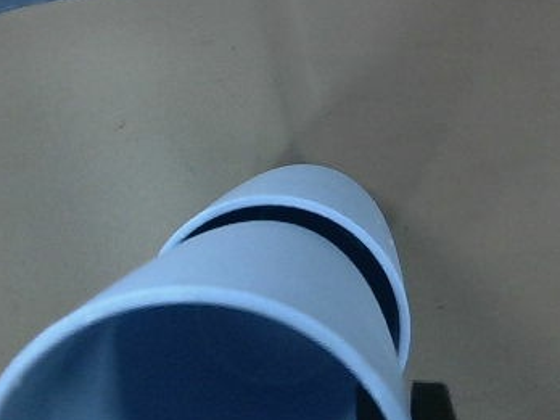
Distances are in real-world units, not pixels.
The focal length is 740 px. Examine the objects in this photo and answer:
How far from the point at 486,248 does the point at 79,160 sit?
0.577ft

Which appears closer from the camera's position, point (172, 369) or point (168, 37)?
point (172, 369)

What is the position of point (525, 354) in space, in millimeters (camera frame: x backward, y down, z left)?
(-314, 62, -105)

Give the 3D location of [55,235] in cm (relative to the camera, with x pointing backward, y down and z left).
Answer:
(-33.7, 1.1, 9.7)

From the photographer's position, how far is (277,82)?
0.302 meters

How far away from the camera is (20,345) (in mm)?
355

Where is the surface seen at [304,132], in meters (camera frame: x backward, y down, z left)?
(-0.305, -0.032, -0.010)

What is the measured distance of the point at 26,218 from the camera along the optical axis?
1.105ft

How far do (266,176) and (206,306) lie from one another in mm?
76

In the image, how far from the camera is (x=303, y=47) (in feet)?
0.971

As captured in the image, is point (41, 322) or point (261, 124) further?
point (41, 322)

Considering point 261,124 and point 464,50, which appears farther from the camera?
point 261,124

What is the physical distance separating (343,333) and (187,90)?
19.3cm

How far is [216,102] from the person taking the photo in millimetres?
308

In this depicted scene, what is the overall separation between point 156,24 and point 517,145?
154mm

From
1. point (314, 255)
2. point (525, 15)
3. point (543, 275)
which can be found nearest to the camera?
point (314, 255)

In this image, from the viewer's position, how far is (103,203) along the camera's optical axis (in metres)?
0.329

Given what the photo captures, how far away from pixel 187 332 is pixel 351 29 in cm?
13.7

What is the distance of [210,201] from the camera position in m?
0.320

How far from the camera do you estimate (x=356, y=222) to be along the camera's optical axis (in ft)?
0.742

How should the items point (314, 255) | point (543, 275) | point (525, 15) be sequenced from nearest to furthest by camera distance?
point (314, 255) → point (525, 15) → point (543, 275)

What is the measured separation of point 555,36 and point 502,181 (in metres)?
0.061

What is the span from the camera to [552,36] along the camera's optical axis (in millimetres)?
278
